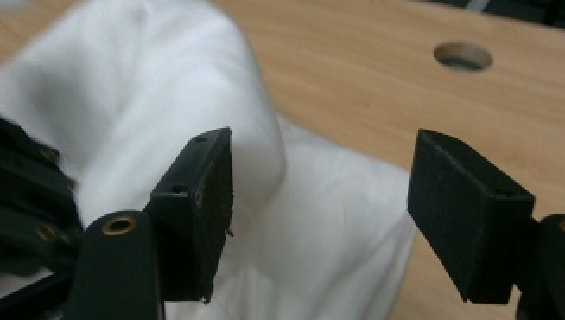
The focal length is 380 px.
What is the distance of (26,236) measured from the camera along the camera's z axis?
0.130 m

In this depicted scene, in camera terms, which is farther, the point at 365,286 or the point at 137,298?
the point at 365,286

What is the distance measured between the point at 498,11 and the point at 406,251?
1.763 m

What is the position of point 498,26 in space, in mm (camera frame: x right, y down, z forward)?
(212, -130, 359)

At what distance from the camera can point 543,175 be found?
234 mm

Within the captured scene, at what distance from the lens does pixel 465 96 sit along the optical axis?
29.0cm

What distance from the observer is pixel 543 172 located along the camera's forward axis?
236mm

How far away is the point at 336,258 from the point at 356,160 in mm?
71

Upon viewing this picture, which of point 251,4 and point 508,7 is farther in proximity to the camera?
point 508,7

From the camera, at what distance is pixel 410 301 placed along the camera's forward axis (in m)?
0.184

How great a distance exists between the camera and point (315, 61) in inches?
13.20

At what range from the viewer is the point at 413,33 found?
35.9cm

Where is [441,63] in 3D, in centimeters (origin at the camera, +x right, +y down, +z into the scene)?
(14.0, -8.6, 32.6)

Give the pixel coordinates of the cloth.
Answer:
[152,64]

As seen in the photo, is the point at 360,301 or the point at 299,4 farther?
the point at 299,4

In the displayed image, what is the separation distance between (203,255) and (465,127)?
24.6 cm

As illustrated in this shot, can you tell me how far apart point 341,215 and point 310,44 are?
0.662 ft

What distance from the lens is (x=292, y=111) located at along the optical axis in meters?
0.289
